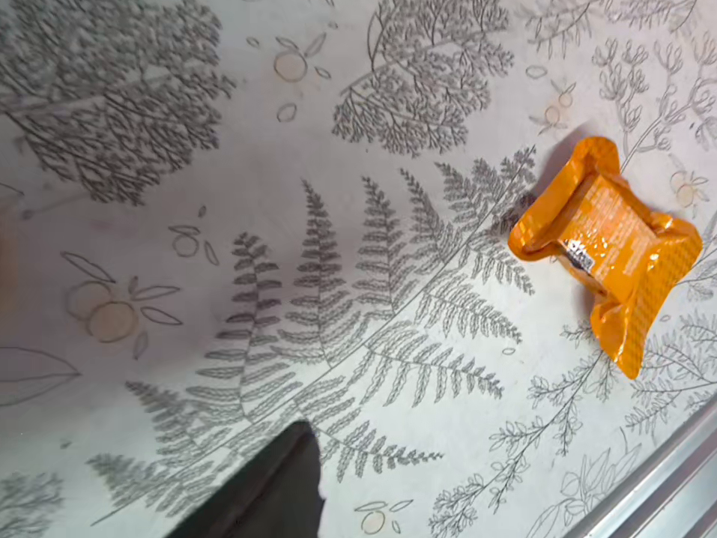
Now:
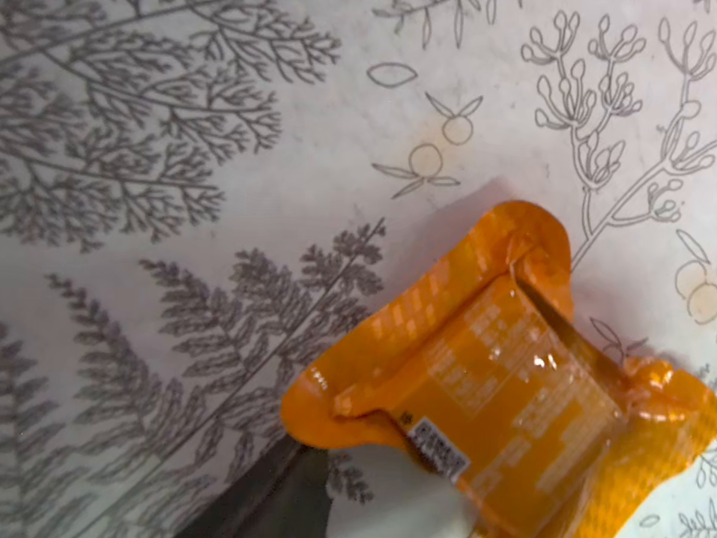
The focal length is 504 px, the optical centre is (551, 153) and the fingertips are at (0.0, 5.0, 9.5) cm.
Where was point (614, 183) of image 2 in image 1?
[638, 128]
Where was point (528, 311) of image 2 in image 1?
[606, 189]
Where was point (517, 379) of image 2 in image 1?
[609, 221]
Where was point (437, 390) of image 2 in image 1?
[576, 228]
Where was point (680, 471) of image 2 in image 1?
[683, 282]
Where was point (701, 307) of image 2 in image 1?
[684, 198]
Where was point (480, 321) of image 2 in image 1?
[589, 195]
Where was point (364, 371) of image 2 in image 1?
[533, 219]
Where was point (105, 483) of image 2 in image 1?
[422, 274]
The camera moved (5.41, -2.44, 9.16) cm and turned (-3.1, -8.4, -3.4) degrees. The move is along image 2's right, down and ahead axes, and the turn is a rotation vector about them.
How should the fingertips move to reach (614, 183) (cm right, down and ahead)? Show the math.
Match in image 1: (638, 128)
Lens distortion: small
Corrected for the turn = (638, 128) rotated by (3.1, 8.4, 3.4) degrees = (719, 107)
Parallax in x = 719 − 614 = 105 px
Pixels from centre = 719 − 551 = 168 px
Depth = (focal length × move right − pixels from centre × move ahead) / parallax = (504 × 5.41 − 168 × 9.16) / 105 = (2726.64 − 1538.88) / 105 = 1187.76 / 105 = 11.3 cm
Right of the camera = (x − centre x) × depth / focal length = (614 − 551) × 11.3 / 504 = 1.4 cm
Down from the camera = (y − centre y) × depth / focal length = (183 − 153) × 11.3 / 504 = 0.7 cm
From the fingertips = (right, down, depth) − fingertips = (1.4, 0.7, 11.3) − (0.0, 5.0, 9.5) = (1.4, -4.3, 1.8) cm
Between the fingers? no
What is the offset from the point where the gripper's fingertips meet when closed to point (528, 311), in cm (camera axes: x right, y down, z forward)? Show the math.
Match in image 1: (606, 189)
Lens distortion: small
Corrected for the turn = (606, 189) rotated by (3.1, 8.4, 3.4) degrees = (681, 168)
Parallax in x = 681 − 528 = 153 px
Pixels from centre = 681 − 551 = 130 px
Depth = (focal length × move right − pixels from centre × move ahead) / parallax = (504 × 5.41 − 130 × 9.16) / 153 = (2726.64 − 1190.8) / 153 = 1535.84 / 153 = 10.0 cm
Right of the camera ≈ -0.5 cm
Down from the camera ≈ 3.0 cm
From the fingertips = (right, down, depth) − fingertips = (-0.5, 3.0, 10.0) − (0.0, 5.0, 9.5) = (-0.5, -2.0, 0.5) cm
Between the fingers? maybe
